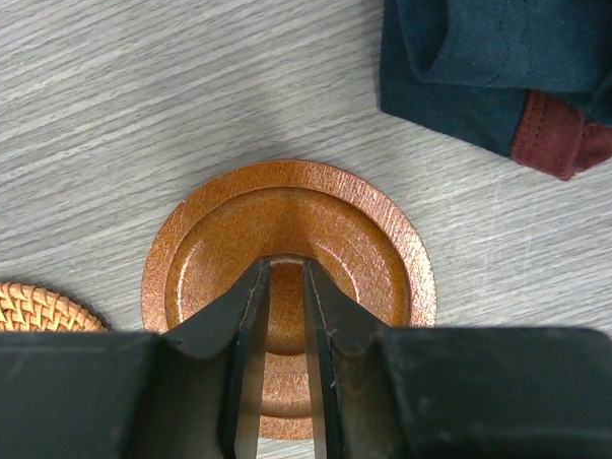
Is the target, the woven coaster at (22, 309), left or right of where the fingers are?
[1] right [2] left

2

Tell me the distance from the viewpoint to the woven coaster at (22, 309).
[1] 10.0 in [2] 25.3 in [3] 6.3 in [4] 15.9 in

3

